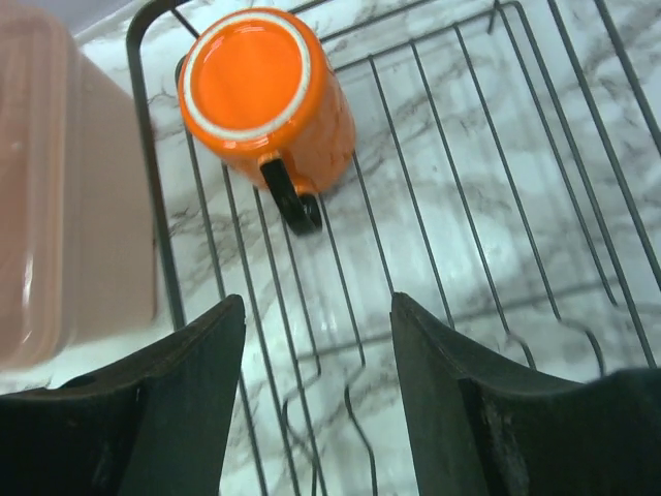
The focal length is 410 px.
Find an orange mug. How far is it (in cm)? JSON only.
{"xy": [266, 87], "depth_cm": 20.4}
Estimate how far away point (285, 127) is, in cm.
20.1
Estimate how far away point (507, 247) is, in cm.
27.2
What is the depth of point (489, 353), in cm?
8.9
